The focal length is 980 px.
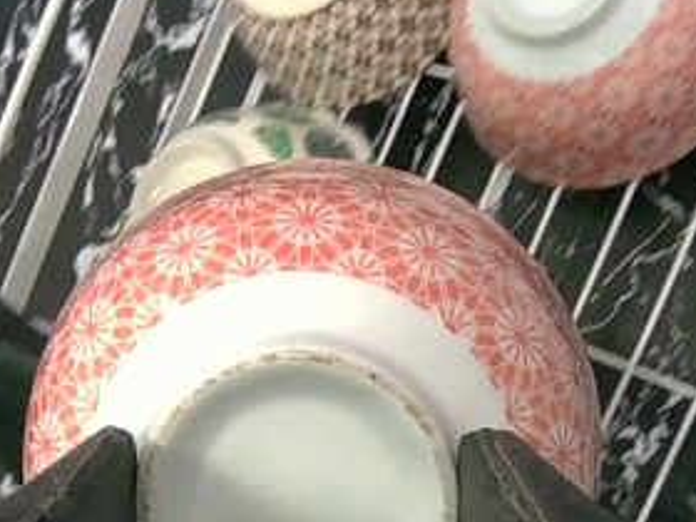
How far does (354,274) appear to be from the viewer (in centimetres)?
15.5

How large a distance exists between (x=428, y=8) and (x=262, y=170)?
0.747ft

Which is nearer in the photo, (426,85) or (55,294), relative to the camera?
(426,85)

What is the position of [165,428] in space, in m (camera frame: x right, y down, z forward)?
(-0.027, 0.025, 0.142)

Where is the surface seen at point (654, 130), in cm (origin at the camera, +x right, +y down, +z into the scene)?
(10.3, -4.3, 32.9)

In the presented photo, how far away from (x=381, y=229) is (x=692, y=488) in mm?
253

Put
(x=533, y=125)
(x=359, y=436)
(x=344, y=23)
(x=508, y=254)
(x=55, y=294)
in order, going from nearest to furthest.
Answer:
1. (x=359, y=436)
2. (x=508, y=254)
3. (x=533, y=125)
4. (x=344, y=23)
5. (x=55, y=294)

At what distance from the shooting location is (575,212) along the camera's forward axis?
410mm

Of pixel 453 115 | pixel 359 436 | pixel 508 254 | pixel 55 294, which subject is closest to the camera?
pixel 359 436

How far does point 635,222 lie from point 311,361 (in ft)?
0.938

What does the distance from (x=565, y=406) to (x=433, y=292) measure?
31 millimetres

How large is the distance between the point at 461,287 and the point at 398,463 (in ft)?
0.107

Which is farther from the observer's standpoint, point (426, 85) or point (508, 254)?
point (426, 85)

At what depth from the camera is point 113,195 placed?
0.550 metres

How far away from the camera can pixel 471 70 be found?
1.157 feet

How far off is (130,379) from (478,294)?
0.057 metres

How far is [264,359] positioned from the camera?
0.458 ft

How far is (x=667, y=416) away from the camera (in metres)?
0.373

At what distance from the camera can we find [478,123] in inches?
14.52

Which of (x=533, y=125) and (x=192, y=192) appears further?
(x=533, y=125)

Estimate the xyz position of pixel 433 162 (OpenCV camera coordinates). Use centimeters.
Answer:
(3.9, -4.4, 44.6)

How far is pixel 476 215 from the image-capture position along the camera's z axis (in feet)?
0.587

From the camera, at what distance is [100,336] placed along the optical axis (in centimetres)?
16.2
